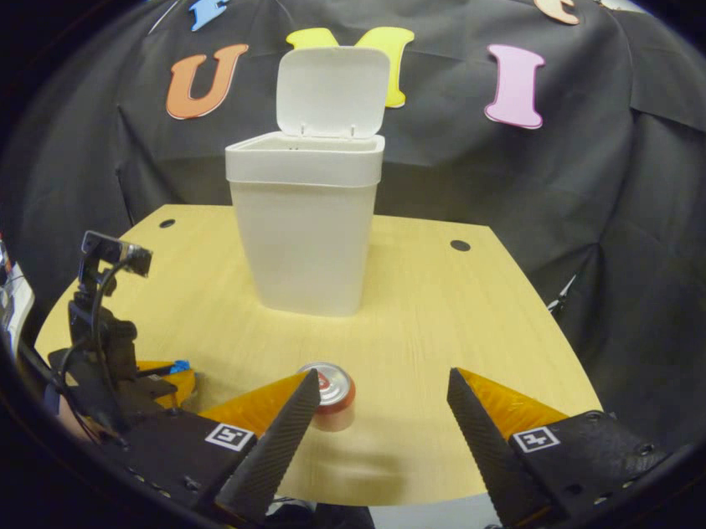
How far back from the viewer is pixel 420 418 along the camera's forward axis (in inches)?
10.99

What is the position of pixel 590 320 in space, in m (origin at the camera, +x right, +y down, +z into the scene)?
(0.830, 0.240, 0.651)

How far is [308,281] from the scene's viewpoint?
1.278 feet

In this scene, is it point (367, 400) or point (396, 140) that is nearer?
point (367, 400)

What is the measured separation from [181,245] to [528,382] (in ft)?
2.59

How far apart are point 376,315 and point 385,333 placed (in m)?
0.04

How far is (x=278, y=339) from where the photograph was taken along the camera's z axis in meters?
0.39

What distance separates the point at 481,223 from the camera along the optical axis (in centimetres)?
72.3

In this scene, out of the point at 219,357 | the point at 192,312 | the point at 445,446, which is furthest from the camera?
the point at 192,312

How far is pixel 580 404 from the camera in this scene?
0.791ft

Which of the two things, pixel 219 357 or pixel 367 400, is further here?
pixel 219 357

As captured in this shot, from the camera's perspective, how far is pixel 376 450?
242mm

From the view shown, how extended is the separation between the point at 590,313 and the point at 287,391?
1024 mm

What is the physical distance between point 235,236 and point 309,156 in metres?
0.44

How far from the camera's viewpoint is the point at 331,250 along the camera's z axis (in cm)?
35.2

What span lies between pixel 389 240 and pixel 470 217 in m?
0.28

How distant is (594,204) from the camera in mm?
547

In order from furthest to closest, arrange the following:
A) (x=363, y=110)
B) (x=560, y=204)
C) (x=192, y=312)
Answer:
(x=560, y=204)
(x=192, y=312)
(x=363, y=110)

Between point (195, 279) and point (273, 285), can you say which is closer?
point (273, 285)

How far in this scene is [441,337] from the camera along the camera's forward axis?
0.39 metres

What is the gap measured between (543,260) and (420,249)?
0.48 m

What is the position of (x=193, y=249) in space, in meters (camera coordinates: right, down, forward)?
(-0.390, -0.040, 0.567)

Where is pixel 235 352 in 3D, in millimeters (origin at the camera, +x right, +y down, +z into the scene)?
(-179, 148, 354)
